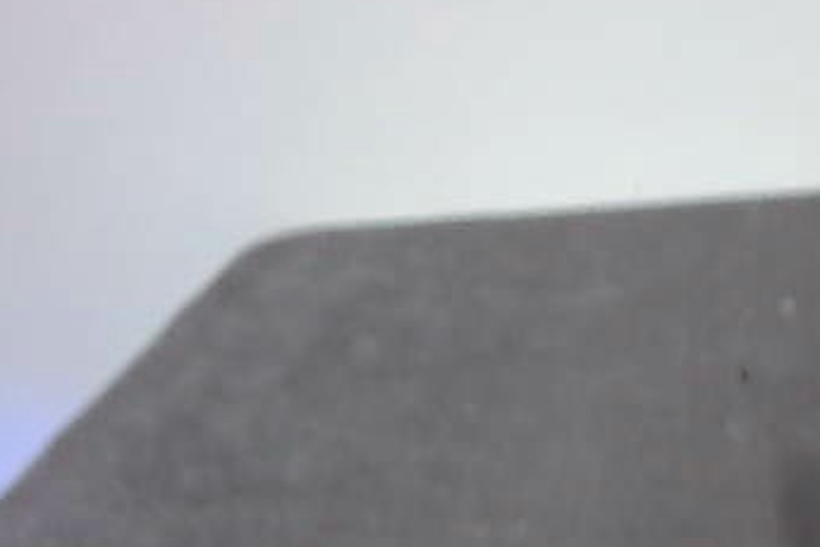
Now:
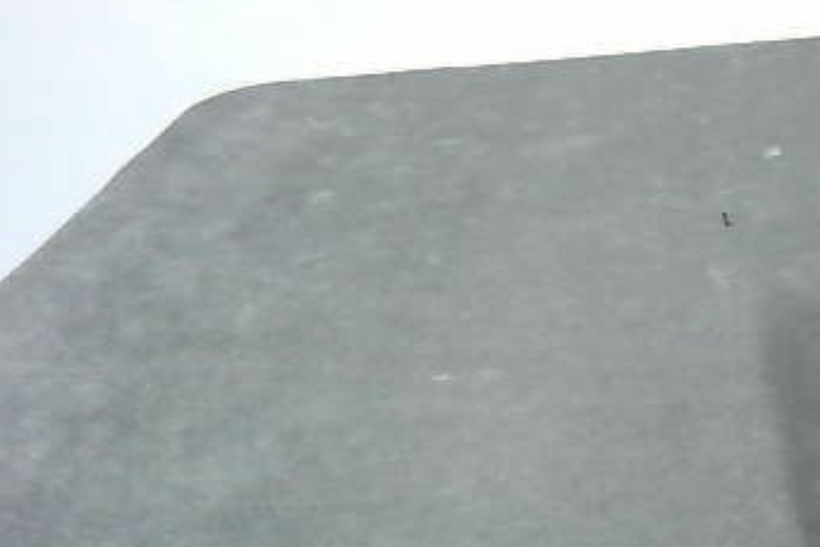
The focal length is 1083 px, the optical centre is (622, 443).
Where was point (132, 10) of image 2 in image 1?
[192, 164]
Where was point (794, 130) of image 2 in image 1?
[808, 285]
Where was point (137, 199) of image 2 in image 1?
[193, 345]
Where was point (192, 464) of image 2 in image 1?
out of view
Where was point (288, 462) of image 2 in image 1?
out of view
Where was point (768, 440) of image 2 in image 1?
out of view
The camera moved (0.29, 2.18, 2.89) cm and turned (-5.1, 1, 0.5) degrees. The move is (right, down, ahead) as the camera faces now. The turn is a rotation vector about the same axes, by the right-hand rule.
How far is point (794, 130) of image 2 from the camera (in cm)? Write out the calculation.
Same point in image 1: (808, 285)
Lens distortion: small
Corrected for the turn = (808, 285) rotated by (5.1, -1, -0.5) degrees = (790, 184)
Disparity in y = 184 - 130 = 54 px
Pixels from centre = 184 - 443 = -259 px
Depth = (focal length * move down - pixels from centre * move ahead) / disparity = (1083 * 2.18 - (-259) * 2.89) / 54 = (2360.94 - (-748.51)) / 54 = 3109.45 / 54 = 57.6 cm
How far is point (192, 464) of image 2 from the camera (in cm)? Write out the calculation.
Same point in image 1: out of view, so can't triangulate
Depth by eye ~ 37.7 cm
